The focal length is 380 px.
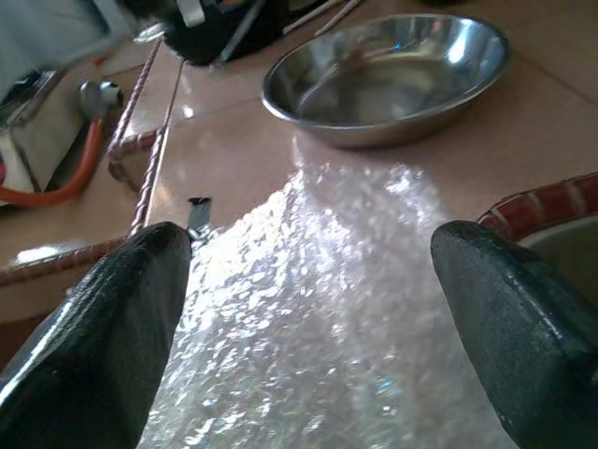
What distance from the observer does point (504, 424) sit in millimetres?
69

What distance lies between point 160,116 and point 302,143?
17.4 cm

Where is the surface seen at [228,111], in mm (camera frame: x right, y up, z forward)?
(-64, 97, 342)

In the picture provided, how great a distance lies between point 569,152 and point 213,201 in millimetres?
207

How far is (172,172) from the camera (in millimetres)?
283

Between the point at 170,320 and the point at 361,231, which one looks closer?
the point at 170,320

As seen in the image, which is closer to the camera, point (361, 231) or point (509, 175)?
point (361, 231)

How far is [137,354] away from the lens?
0.065 meters

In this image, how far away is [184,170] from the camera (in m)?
0.281

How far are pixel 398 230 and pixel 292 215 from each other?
2.06 inches

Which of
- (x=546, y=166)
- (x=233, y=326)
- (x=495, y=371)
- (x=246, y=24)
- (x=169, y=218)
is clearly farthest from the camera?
(x=246, y=24)

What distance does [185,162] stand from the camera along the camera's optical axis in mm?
290

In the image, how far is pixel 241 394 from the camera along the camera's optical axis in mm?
122

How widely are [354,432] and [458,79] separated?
24.3 cm

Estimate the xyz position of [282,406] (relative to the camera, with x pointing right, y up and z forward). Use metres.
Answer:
(-0.005, -0.057, 0.115)

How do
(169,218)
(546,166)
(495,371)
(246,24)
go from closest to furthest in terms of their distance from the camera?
(495,371), (546,166), (169,218), (246,24)

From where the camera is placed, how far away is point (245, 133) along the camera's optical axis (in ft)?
1.000

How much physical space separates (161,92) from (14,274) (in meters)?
0.283

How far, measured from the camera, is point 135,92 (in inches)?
17.12

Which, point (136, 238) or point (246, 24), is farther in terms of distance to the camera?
point (246, 24)

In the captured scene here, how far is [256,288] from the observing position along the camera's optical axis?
0.494 feet

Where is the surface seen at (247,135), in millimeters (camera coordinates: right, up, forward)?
(-41, 67, 302)

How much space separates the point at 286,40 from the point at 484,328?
0.416 m
